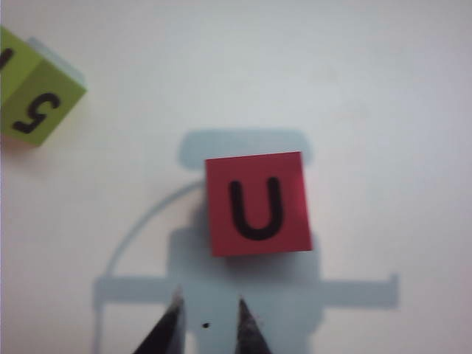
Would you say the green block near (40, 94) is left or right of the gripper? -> Left
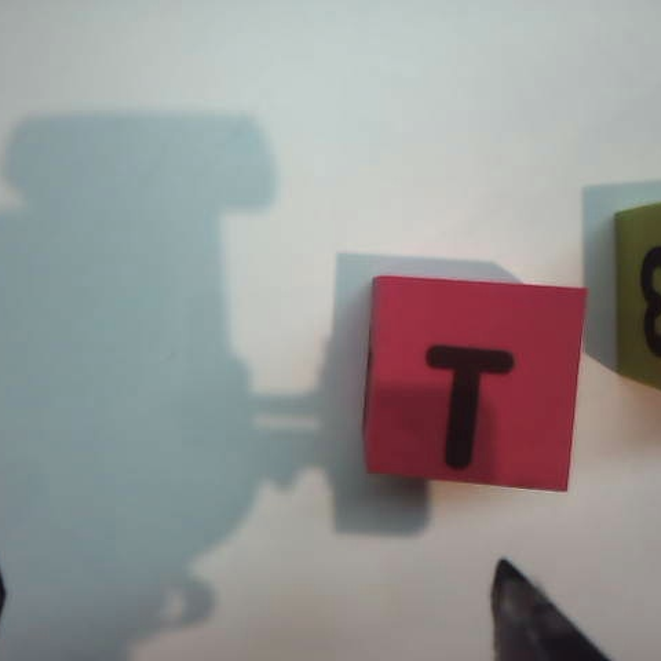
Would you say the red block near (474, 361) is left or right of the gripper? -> Right
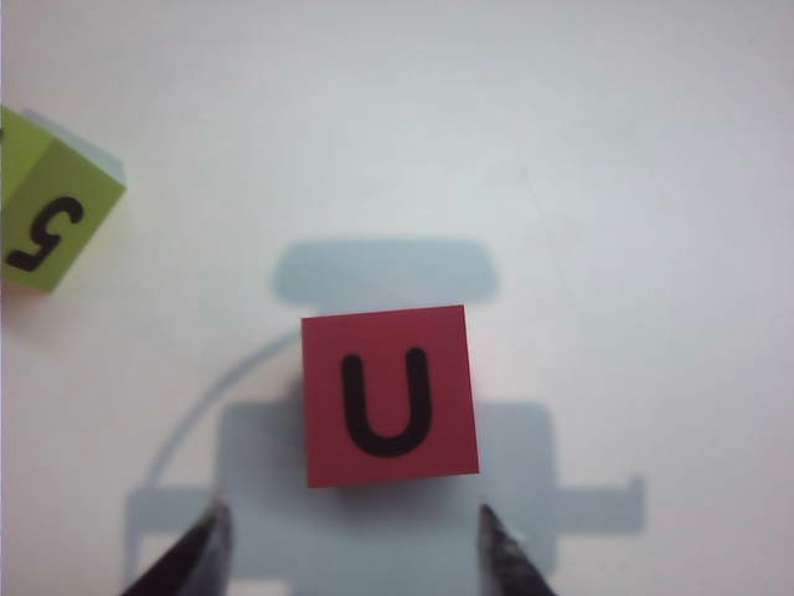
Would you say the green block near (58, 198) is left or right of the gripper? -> Left
